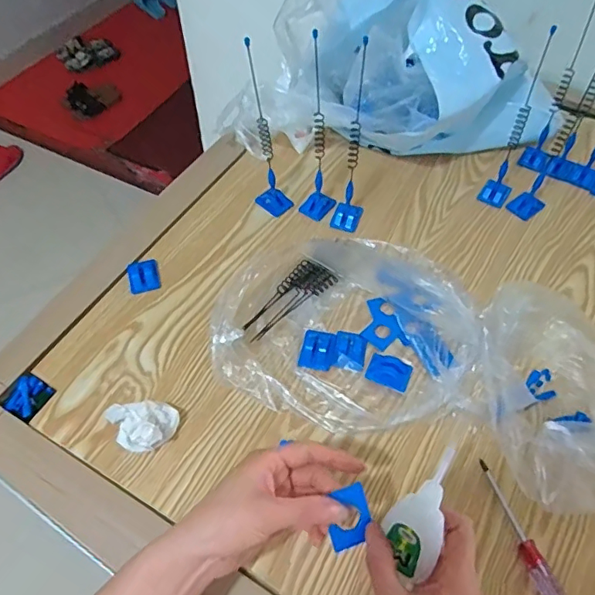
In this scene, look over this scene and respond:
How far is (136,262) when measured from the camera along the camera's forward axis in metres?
0.62

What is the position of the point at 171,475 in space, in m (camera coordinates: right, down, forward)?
(-0.119, 0.168, 0.479)

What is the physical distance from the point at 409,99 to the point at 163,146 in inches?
58.23

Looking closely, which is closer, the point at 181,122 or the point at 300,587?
the point at 300,587

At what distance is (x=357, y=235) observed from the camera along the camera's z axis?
662 mm

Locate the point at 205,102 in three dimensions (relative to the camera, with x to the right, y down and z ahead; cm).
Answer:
(-24.8, -52.8, 137.5)

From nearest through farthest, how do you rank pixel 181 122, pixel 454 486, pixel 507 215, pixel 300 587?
pixel 300 587 → pixel 454 486 → pixel 507 215 → pixel 181 122

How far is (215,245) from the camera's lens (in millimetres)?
646

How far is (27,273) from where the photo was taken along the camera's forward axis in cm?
183.1

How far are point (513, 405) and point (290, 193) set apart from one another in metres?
0.39

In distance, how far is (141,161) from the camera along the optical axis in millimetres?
1974

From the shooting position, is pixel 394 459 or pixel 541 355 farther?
pixel 541 355

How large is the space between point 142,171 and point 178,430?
168.0cm

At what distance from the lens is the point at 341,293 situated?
597 mm

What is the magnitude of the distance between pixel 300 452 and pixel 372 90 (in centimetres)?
53.7

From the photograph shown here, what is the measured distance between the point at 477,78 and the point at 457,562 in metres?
0.55

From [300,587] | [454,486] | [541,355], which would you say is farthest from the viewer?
[541,355]

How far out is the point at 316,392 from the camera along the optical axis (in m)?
0.52

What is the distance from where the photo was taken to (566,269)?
2.052ft

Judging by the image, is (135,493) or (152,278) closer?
(135,493)

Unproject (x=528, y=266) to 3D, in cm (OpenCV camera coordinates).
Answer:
(28.6, -3.9, 63.1)

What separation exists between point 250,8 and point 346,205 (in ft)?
2.76

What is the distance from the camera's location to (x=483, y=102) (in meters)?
0.67
